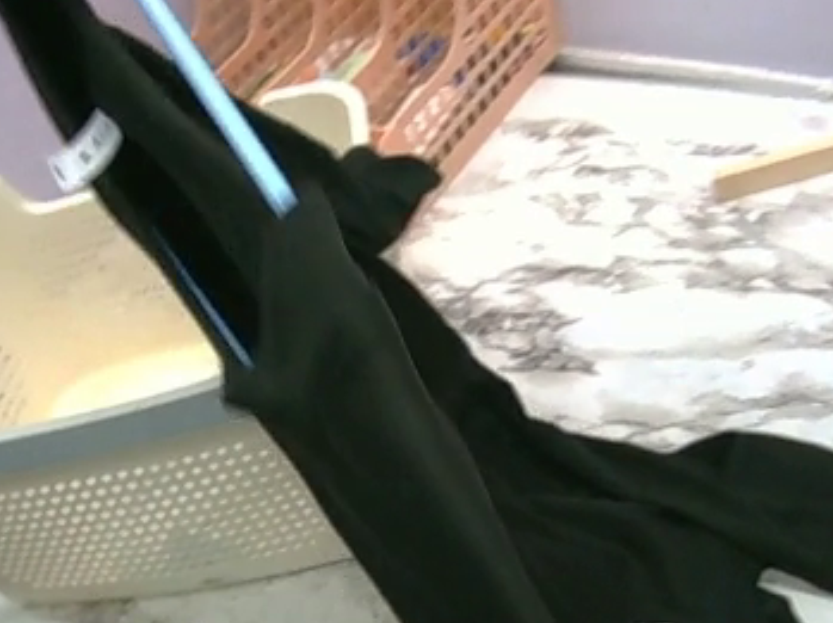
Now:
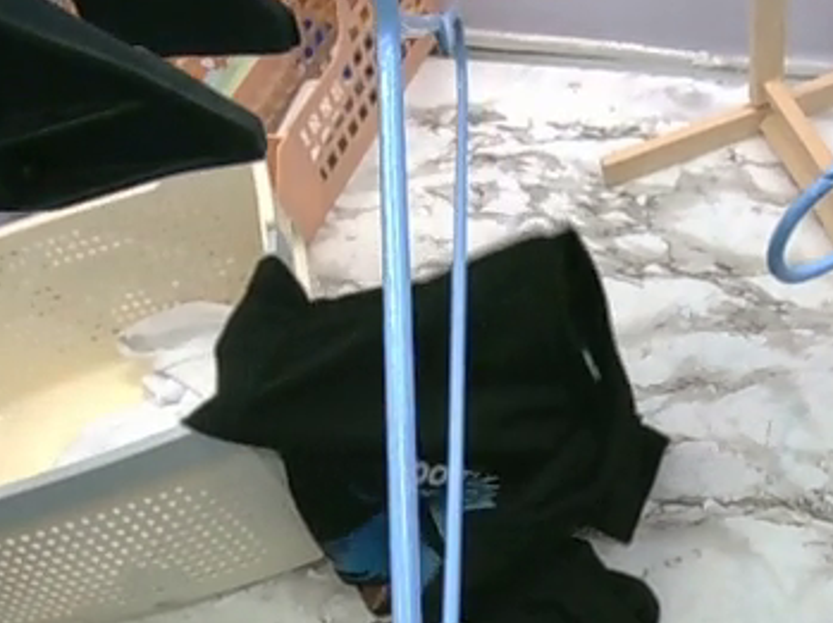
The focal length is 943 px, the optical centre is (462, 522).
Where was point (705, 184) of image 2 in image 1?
[822, 204]
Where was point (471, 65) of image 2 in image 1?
[585, 83]
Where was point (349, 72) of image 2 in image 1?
[460, 77]
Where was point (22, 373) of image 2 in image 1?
[102, 346]
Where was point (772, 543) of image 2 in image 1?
out of view
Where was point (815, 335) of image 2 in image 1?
out of view
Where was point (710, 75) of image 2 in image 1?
out of view
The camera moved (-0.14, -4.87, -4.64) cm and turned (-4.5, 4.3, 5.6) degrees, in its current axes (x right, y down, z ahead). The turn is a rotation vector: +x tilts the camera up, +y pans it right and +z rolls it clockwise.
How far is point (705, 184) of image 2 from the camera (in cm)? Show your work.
Same point in image 1: (822, 204)
Lens distortion: small
With the camera's turn undone = (822, 204) rotated by (4.5, -4.3, -5.6) degrees = (717, 97)
Parallax in y = 97 - 184 = -87 px
Pixels from centre = 97 - 522 = -425 px
Depth = (focal length · move down - pixels from centre · move ahead) / parallax = (943 · (-4.87) - (-425) · (-4.64)) / (-87) = (-4592.41 - 1972) / (-87) = -6564.41 / (-87) = 75.5 cm
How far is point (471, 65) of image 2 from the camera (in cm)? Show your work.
Same point in image 1: (585, 83)
Lens distortion: small
With the camera's turn undone = (585, 83) rotated by (4.5, -4.3, -5.6) degrees = (469, -15)
Parallax in y = -15 - 65 = -80 px
Pixels from centre = -15 - 522 = -537 px
Depth = (focal length · move down - pixels from centre · move ahead) / parallax = (943 · (-4.87) - (-537) · (-4.64)) / (-80) = (-4592.41 - 2491.68) / (-80) = -7084.09 / (-80) = 88.6 cm
